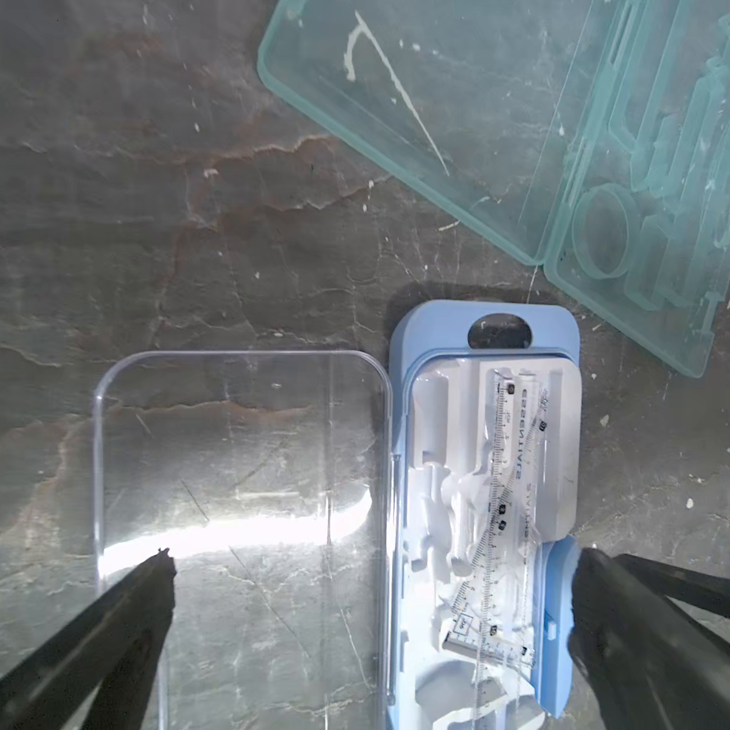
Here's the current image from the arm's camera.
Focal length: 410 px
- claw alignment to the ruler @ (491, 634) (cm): right 5.4; down 10.8
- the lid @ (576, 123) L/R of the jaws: right
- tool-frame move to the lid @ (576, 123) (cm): right 10.6; up 9.0; forward 17.9
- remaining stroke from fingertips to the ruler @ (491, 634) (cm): 5.1
